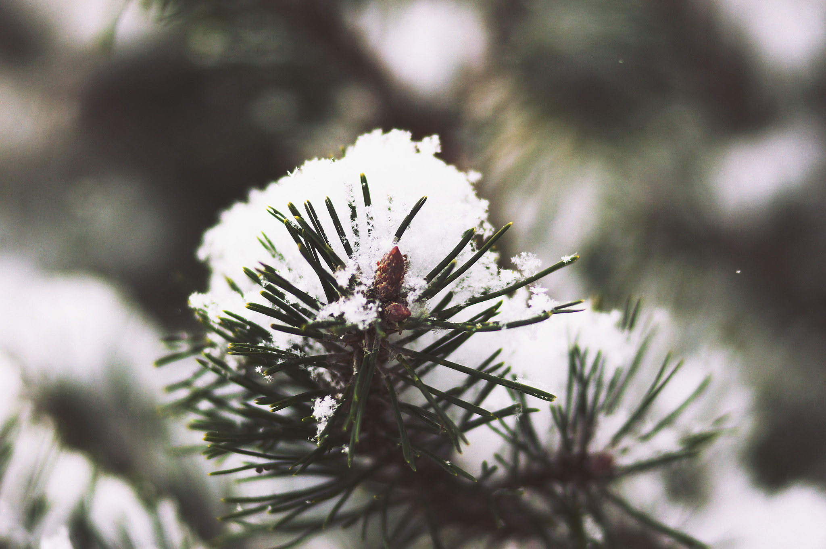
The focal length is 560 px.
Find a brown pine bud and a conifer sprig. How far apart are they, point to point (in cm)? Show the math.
Brown pine bud: pixel (389, 275), depth ≈ 12.0 cm
Conifer sprig: pixel (381, 414), depth ≈ 14.2 cm
Offset across the image ≈ 3.5 cm
Depth offset = 14.2 - 12.0 = 2.2 cm
Distance = sqrt(offset across the image^2 + depth offset^2) = sqrt(3.5^2 + 2.2^2) = 4.1 cm
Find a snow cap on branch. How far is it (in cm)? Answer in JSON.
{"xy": [363, 234], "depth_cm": 12.6}
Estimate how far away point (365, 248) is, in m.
0.12
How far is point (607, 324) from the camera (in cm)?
16.2
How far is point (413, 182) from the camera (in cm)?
13.0
